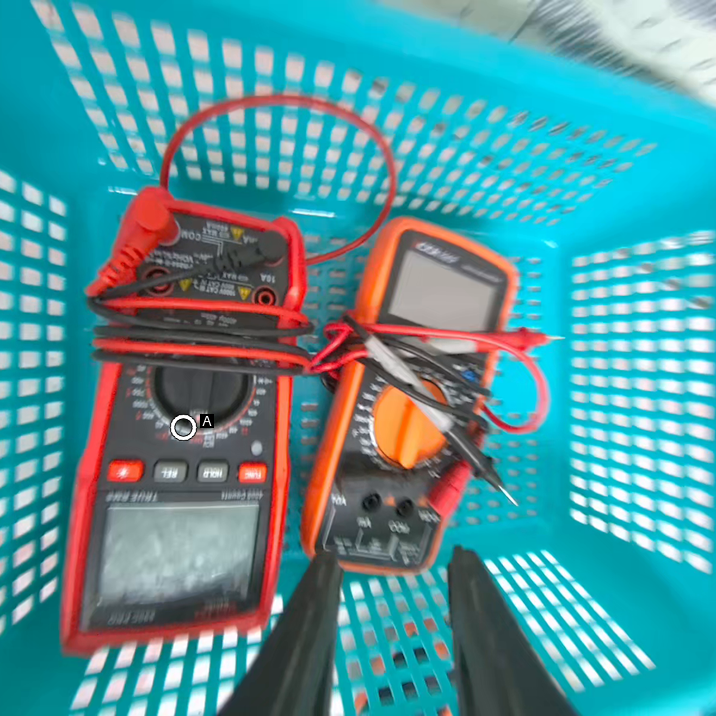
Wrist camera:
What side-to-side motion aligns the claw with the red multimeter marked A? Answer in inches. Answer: The sideways correction needed to align the end effector with the red multimeter marked A is 3.3 inches left.
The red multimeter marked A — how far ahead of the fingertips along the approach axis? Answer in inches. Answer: The axial distance from the jaws to the red multimeter marked A is 2.7 inches.
